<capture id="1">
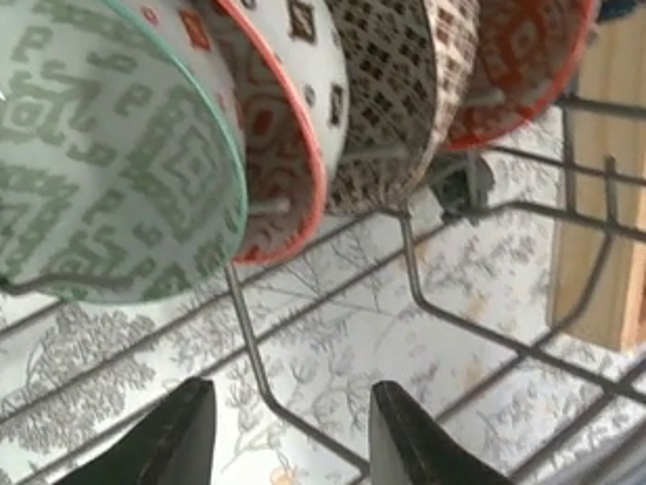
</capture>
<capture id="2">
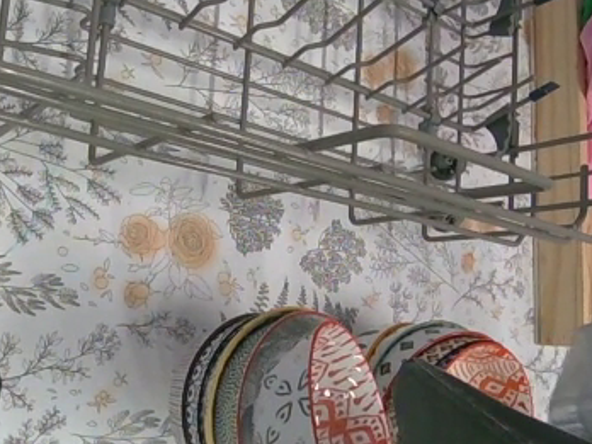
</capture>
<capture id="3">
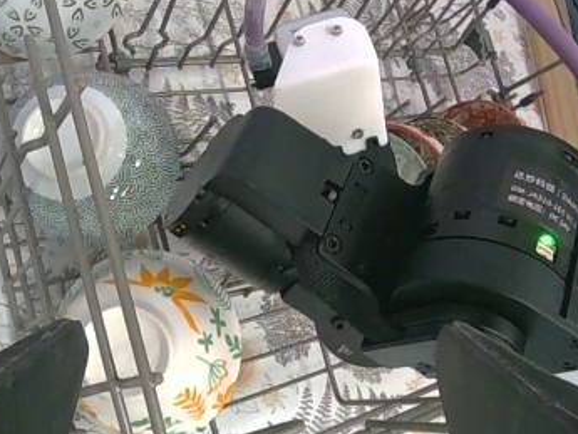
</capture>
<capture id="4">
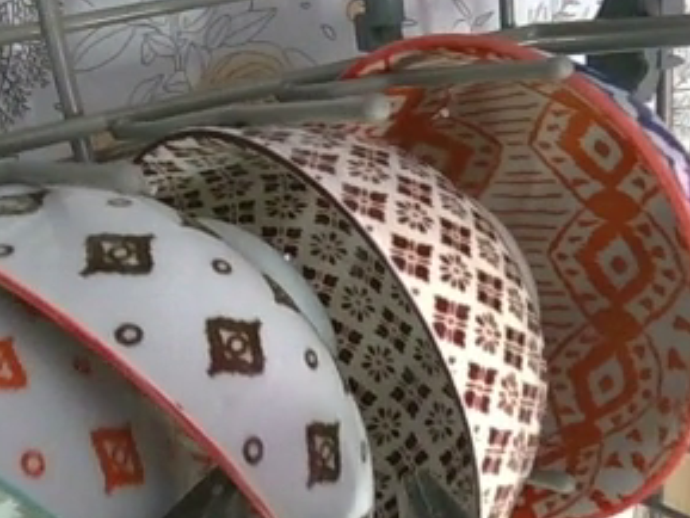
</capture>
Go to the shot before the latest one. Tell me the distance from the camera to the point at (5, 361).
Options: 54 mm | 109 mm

109 mm

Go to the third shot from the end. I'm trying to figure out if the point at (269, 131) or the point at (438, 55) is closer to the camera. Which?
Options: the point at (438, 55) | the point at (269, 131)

the point at (269, 131)

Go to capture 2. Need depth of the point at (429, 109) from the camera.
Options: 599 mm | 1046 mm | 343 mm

599 mm

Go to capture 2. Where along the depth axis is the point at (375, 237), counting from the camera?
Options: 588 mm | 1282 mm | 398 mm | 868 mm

588 mm

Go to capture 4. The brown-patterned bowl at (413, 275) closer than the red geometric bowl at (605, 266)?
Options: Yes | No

Yes

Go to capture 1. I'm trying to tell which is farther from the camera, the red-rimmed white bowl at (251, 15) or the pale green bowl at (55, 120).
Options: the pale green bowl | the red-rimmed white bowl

the pale green bowl

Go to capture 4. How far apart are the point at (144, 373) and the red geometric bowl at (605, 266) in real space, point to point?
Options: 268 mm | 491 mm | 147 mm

147 mm

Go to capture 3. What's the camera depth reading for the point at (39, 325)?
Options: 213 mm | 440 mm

440 mm

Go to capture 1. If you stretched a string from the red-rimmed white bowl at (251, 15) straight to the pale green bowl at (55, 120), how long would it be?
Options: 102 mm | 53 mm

102 mm

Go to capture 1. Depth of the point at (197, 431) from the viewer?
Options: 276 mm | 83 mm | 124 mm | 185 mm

124 mm

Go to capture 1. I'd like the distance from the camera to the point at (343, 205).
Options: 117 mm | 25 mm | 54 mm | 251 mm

251 mm

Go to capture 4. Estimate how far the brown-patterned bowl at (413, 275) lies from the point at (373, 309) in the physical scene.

11 mm

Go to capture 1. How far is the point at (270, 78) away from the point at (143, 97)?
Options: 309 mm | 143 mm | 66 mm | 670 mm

66 mm

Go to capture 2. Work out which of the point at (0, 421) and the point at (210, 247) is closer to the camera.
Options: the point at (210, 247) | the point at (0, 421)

the point at (0, 421)

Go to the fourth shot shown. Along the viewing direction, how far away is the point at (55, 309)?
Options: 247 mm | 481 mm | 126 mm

126 mm

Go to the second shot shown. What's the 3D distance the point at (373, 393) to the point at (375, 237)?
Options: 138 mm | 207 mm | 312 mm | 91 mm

207 mm

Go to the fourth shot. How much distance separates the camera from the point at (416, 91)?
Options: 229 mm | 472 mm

229 mm

